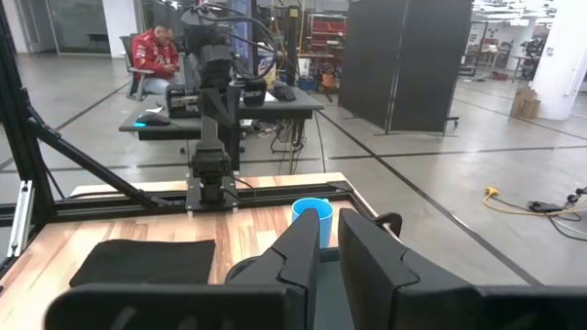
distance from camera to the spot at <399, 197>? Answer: 8.8 ft.
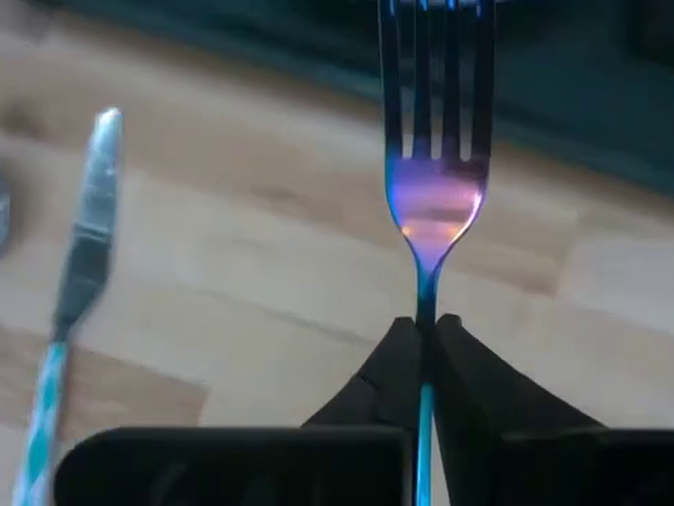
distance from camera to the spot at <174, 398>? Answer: 0.7 ft.
